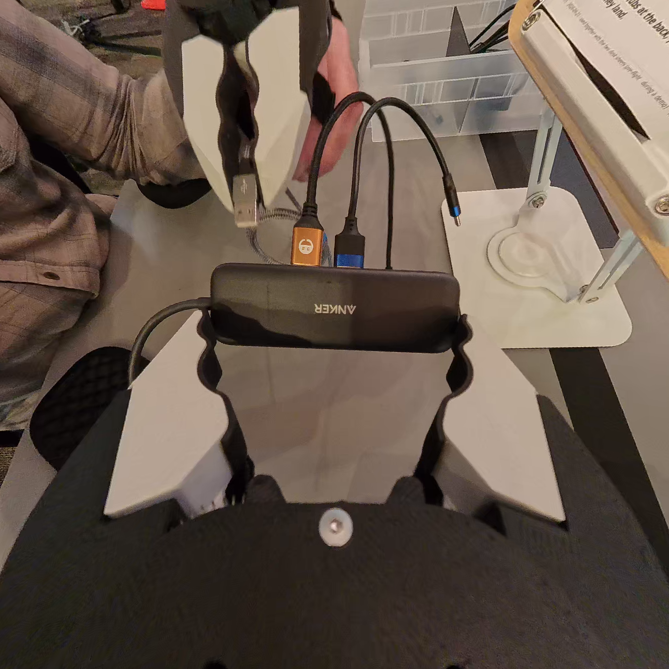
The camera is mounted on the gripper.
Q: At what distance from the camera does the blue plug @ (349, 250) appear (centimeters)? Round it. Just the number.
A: 14
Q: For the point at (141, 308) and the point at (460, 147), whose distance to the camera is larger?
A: point at (460, 147)
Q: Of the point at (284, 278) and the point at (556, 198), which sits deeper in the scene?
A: point at (556, 198)
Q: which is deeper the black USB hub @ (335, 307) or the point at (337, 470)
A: point at (337, 470)
